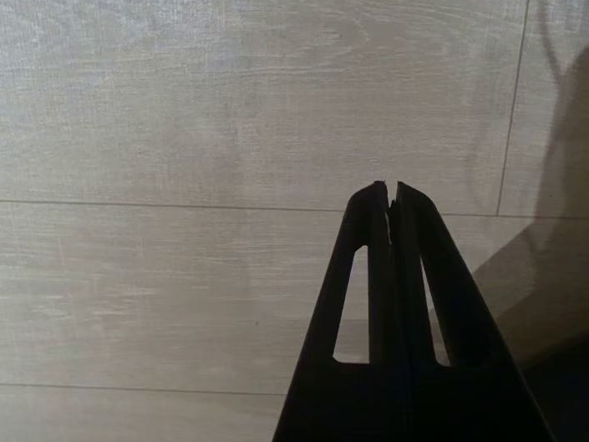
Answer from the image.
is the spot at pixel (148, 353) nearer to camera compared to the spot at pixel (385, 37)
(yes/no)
No.
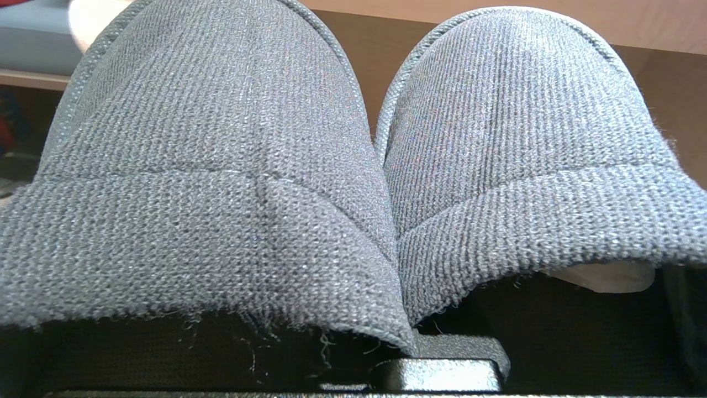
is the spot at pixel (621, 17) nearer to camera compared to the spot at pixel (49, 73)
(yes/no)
Yes.
